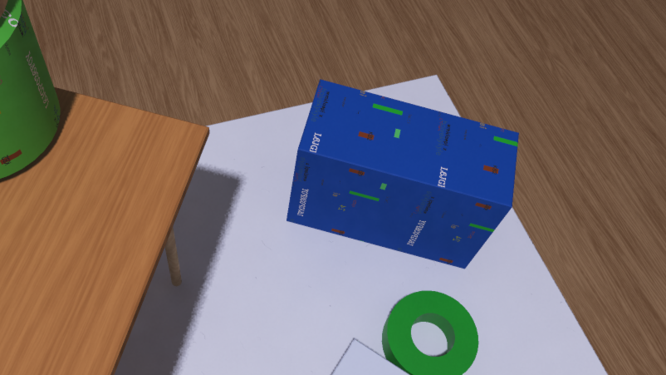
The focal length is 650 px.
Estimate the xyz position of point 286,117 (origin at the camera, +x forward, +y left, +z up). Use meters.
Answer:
(0.564, 0.040, 0.061)

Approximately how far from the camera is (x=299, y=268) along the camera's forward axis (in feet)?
1.620

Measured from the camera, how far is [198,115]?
4.696ft

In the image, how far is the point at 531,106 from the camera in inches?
62.18

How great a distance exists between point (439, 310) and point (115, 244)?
0.252 meters

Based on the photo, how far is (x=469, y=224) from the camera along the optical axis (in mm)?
456

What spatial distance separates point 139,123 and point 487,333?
0.298 metres

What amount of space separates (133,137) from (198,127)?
0.112ft

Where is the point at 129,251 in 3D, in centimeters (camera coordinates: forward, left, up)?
(30.6, 9.6, -3.0)

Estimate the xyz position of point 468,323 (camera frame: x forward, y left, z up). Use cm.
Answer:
(46.9, -9.8, -9.8)

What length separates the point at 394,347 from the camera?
45.2 centimetres

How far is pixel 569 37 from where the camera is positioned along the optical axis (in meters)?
1.721

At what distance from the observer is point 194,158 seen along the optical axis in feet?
1.107

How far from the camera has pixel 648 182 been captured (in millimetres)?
1508

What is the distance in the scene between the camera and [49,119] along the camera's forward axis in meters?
0.316

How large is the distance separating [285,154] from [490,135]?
0.576ft
